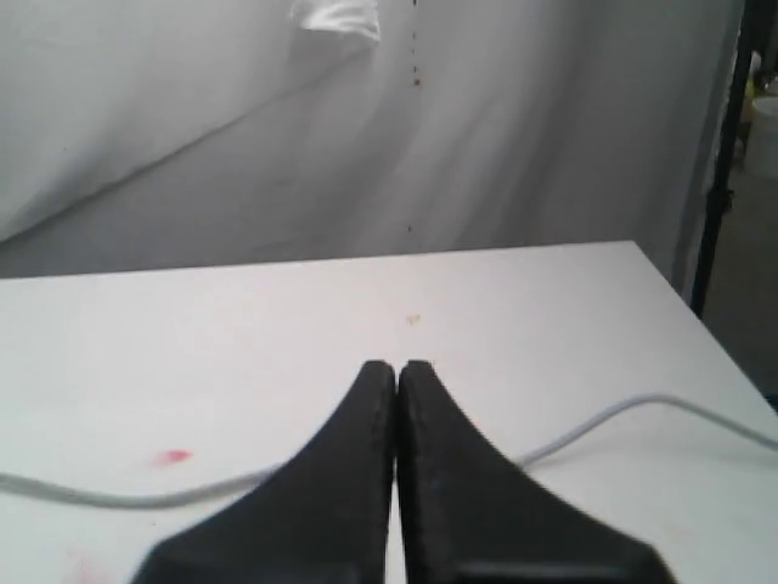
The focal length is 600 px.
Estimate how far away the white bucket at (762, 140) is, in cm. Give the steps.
Real span ≈ 34.7 cm
Edge pixels: (761, 99), (761, 175)
Span in pixels = 175 − 99 = 76 px
Distance from the camera = focal length × real span / span in pixels = 600 × 34.7 / 76 = 273.9 cm
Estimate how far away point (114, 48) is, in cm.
83.7
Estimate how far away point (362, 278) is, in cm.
68.1
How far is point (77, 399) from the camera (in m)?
0.53
